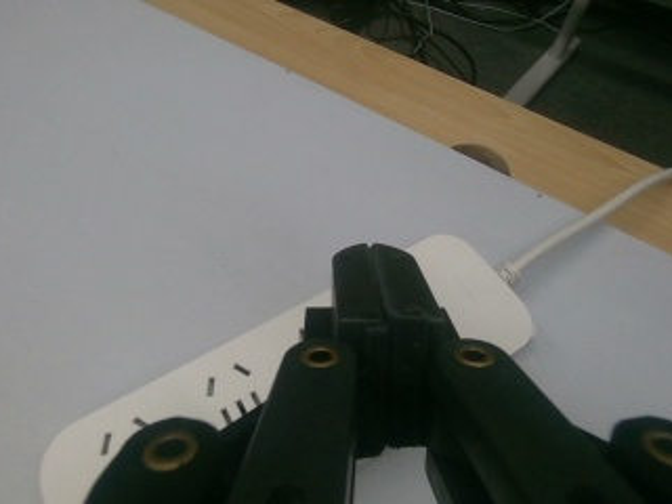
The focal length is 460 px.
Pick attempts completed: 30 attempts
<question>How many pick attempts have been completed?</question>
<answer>30 attempts</answer>
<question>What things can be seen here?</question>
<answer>A white power strip with its cord, a pale grey surface with a wood edge, a black gripper, some loose cables and a pale metal leg.</answer>
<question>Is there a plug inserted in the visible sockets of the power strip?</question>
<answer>No, the sockets that can be seen are empty.</answer>
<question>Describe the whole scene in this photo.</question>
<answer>A black gripper with its jaws closed is held over a white power strip lying on a pale grey surface. A white cord runs from the strip across a light wood edge. Beyond the edge, tangled cables and a pale metal leg can be seen near a dark floor.</answer>
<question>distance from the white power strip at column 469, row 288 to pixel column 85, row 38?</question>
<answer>Around 13.7 in.</answer>
